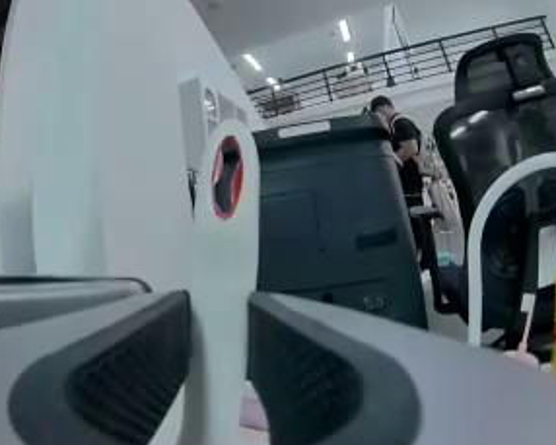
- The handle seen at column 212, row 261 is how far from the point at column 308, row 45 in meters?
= 6.904
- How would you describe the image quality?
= Soft and slightly blurry, with low detail
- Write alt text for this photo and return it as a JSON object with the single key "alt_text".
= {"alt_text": "Gripper fingers around a white object with a red-rimmed oval hole, in a room with a dark bin, an office chair and an upper level with a railing"}
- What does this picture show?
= A gripper's two dark-padded fingers are around a white object with a red-rimmed oval hole, with a large dark bin, a black mesh office chair and a person standing in the background.
